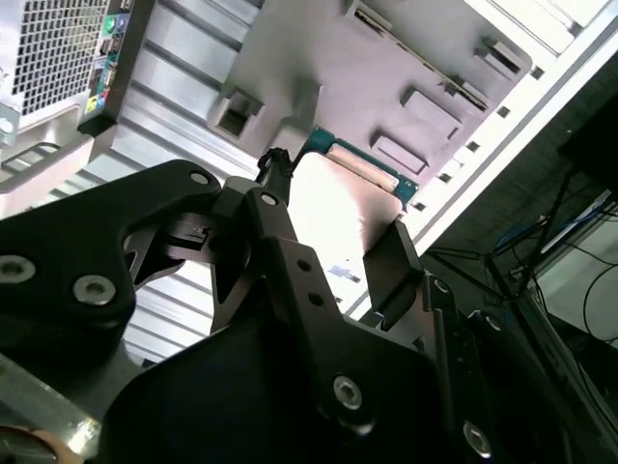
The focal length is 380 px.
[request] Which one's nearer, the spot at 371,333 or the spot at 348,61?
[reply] spot at 371,333
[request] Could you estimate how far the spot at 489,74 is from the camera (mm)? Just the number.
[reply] 326
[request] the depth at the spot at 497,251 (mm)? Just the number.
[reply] 1266
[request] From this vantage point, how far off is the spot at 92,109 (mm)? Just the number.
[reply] 328
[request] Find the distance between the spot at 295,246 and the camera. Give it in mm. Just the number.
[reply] 93
